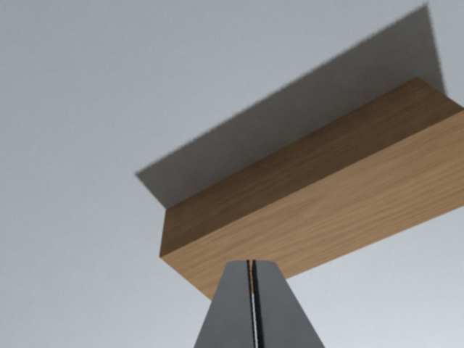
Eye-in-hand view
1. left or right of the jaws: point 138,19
Should be left.
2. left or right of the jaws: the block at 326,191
Should be right.
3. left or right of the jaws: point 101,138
Should be left.
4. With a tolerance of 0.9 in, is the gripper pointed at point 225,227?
no
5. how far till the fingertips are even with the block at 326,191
Approximately 6.2 cm.
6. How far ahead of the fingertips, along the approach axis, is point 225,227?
Around 5.9 cm forward.
